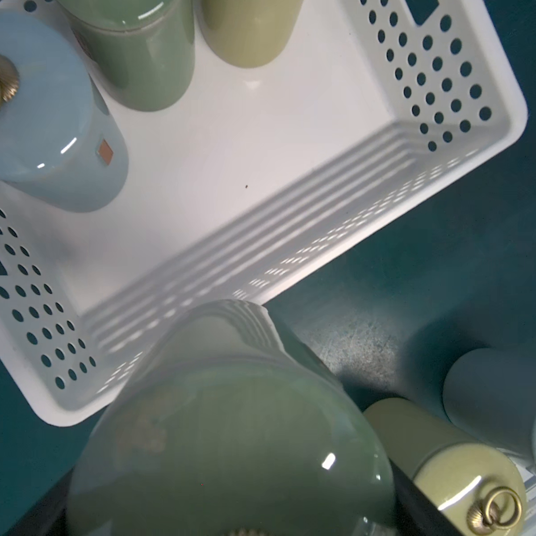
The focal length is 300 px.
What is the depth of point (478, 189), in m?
0.271
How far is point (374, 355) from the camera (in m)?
0.270
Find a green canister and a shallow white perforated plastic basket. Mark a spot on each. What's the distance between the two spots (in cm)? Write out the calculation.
Green canister: at (247, 28), depth ~ 19.9 cm
Shallow white perforated plastic basket: at (295, 151), depth ~ 25.2 cm
Offset in the image plane ~ 6.8 cm
Depth offset = 25.2 - 19.9 = 5.3 cm
Distance = sqrt(offset in the image plane**2 + depth offset**2) = sqrt(6.8**2 + 5.3**2) = 8.6 cm
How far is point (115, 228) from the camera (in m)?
0.241
